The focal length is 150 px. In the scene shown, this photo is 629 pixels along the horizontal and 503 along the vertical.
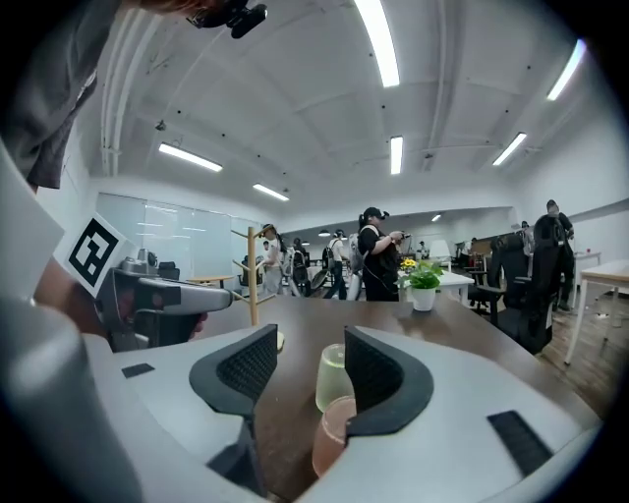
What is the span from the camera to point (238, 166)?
11.006 feet

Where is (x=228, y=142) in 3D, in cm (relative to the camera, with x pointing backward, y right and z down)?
(-260.2, -186.3, -244.5)

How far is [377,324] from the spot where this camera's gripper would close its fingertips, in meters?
0.48

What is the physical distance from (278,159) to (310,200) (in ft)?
5.93

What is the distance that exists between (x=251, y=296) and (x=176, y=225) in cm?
360.9

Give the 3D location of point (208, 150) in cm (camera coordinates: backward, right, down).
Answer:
(-256.8, -234.2, -231.0)

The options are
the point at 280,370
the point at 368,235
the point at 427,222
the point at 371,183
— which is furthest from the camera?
the point at 427,222

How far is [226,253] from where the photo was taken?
3.62 metres

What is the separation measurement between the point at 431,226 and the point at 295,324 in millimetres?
6928

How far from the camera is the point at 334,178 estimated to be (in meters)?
4.35

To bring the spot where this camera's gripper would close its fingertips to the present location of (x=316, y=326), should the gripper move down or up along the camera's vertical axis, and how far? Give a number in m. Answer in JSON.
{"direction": "down", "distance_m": 0.217}

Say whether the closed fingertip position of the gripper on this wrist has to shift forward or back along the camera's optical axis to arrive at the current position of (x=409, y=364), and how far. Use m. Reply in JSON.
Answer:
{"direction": "back", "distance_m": 0.066}

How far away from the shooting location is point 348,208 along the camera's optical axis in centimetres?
445.5

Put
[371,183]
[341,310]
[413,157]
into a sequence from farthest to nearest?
[371,183], [413,157], [341,310]

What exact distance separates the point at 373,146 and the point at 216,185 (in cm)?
411.3

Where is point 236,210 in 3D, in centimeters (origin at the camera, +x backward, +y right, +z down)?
(-393.9, -219.2, -120.9)

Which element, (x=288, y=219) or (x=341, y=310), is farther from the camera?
(x=288, y=219)

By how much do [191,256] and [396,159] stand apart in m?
4.74

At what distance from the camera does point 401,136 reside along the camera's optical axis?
1.75 meters

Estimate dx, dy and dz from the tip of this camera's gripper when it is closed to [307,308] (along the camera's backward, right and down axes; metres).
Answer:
(-0.609, -0.018, 0.231)

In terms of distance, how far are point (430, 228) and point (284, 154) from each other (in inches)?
239.36

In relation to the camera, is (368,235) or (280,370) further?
(368,235)

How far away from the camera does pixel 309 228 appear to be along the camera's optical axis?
5070 millimetres

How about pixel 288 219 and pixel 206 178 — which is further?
pixel 288 219

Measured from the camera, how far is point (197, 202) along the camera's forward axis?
9.696 feet

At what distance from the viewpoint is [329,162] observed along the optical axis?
366.2 centimetres

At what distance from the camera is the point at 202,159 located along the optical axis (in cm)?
198.6
